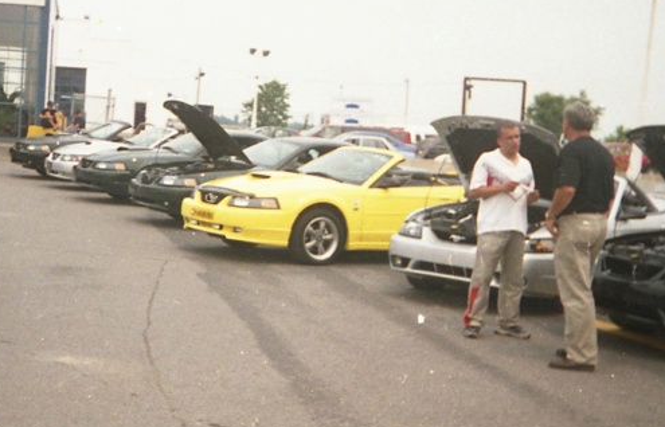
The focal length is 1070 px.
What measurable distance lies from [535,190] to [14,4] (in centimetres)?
2946

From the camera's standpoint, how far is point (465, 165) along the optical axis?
10366 mm

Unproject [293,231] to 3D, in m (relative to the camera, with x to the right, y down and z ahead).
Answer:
(-0.45, 0.21, 12.37)

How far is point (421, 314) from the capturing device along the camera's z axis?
9757 mm

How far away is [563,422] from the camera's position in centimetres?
630

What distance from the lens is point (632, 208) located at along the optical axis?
11.7 meters

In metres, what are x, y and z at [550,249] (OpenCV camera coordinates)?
(2.05, 0.33, 10.45)

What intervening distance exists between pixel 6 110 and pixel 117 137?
43.9ft

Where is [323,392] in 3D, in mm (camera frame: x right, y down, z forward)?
(-62, 1084, 6530)

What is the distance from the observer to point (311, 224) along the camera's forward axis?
1254cm

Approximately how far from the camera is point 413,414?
20.3 feet

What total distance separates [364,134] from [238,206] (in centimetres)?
2317

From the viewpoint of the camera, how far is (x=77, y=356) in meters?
6.89

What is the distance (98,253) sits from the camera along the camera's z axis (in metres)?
12.0

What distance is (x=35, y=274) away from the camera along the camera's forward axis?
33.1 ft

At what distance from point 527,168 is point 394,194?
412 centimetres

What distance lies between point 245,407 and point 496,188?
362 cm

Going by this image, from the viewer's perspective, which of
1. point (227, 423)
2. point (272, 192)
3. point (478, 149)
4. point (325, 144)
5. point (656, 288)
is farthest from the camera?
point (325, 144)

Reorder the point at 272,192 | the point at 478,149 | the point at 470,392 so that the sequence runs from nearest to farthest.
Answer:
the point at 470,392
the point at 478,149
the point at 272,192

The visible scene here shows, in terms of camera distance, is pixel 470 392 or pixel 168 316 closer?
pixel 470 392

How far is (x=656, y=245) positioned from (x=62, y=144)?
17.5 metres

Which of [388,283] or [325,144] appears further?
[325,144]

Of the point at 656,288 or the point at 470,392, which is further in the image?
the point at 656,288
